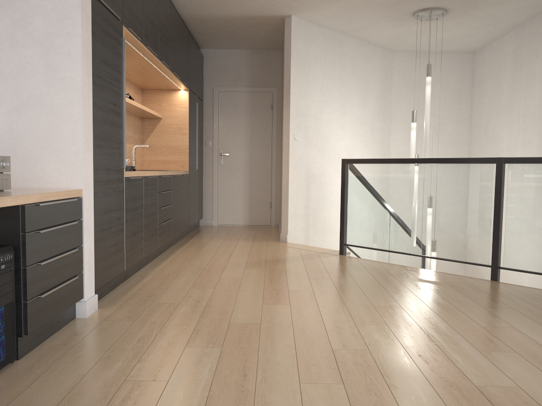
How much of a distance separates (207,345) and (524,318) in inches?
75.2

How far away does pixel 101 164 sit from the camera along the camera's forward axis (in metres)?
2.97

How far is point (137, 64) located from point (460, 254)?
3.46m

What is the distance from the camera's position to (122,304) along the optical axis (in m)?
3.00

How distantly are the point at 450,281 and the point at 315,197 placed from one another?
99.0 inches

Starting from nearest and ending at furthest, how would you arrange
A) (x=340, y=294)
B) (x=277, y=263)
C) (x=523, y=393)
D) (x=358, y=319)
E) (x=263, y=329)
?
(x=523, y=393) → (x=263, y=329) → (x=358, y=319) → (x=340, y=294) → (x=277, y=263)

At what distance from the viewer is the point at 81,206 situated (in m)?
2.68

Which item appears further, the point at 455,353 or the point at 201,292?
the point at 201,292

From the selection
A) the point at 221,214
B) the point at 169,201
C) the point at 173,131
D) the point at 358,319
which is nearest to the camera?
the point at 358,319

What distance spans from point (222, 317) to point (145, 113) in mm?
3392

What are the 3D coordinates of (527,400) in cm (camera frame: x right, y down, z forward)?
(99, 76, 181)

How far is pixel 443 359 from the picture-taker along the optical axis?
2.20 meters

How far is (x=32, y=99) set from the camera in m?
2.65

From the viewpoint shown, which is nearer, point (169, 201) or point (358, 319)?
point (358, 319)

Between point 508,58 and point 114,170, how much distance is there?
17.3ft

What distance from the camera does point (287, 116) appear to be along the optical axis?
222 inches

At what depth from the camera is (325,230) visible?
6.22m

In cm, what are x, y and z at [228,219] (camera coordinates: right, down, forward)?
(-65, 26, 730)

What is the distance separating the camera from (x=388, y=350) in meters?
2.29

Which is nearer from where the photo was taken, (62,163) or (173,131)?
(62,163)

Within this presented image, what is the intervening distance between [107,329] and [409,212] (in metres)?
2.89

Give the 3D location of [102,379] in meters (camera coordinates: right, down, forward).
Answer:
(-0.69, 0.73, 1.93)

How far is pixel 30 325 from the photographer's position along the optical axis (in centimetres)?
213
